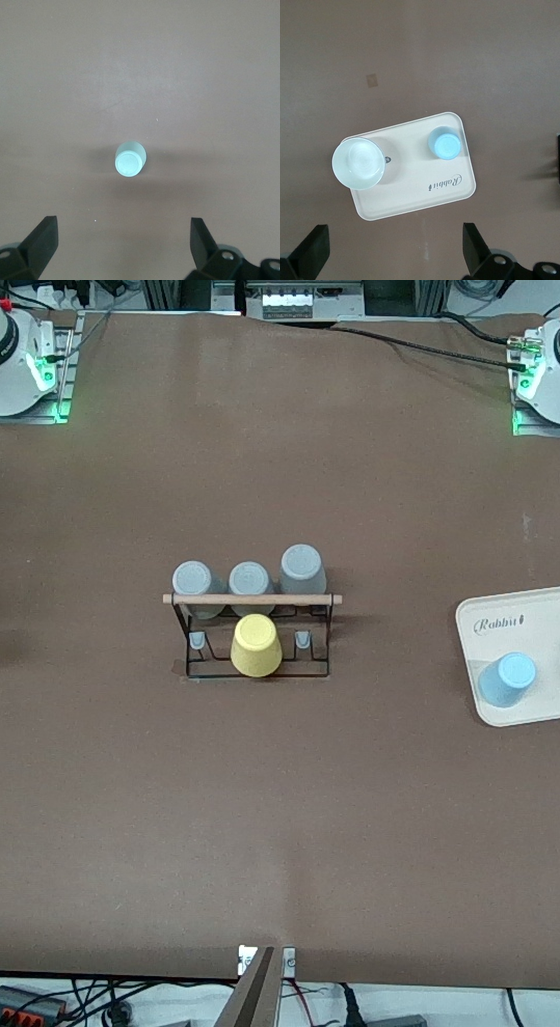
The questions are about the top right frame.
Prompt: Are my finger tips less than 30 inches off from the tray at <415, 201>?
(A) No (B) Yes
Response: (B) Yes

